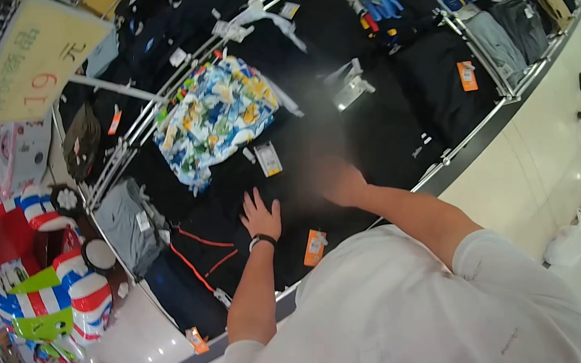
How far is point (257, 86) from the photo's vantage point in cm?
64.6

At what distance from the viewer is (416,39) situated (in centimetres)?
60.5

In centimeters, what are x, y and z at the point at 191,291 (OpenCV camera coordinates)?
(-37.5, 39.5, 79.3)

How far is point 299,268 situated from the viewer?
2.133 feet

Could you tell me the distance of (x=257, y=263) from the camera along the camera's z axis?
0.515 m

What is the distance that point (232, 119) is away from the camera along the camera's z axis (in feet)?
2.118

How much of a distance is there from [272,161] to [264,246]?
0.717 feet

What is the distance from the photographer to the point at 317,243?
0.664m

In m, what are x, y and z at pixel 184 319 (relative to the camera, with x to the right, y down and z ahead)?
(-0.414, 0.504, 0.765)

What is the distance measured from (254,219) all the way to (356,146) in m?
0.347

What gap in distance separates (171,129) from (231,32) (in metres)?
0.319

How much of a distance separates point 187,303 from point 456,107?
3.784 ft

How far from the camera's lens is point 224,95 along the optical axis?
59.6cm

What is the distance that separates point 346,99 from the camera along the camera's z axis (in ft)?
1.797

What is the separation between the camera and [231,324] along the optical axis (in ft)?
1.272

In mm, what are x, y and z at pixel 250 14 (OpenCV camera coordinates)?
(-129, -482, 593)
